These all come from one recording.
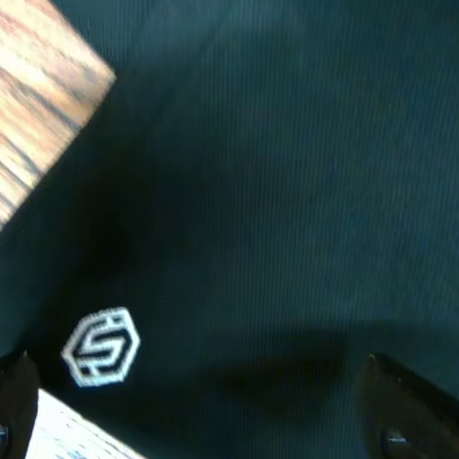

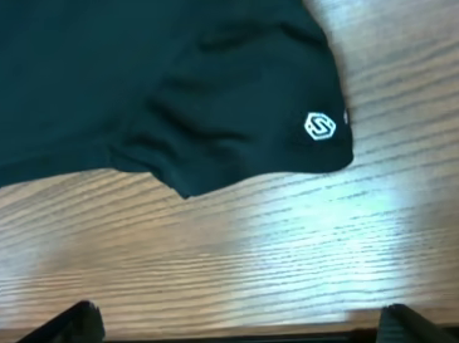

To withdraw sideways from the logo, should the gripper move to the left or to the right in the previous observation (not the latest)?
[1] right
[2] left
[1] right
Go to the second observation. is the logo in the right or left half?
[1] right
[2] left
[1] right
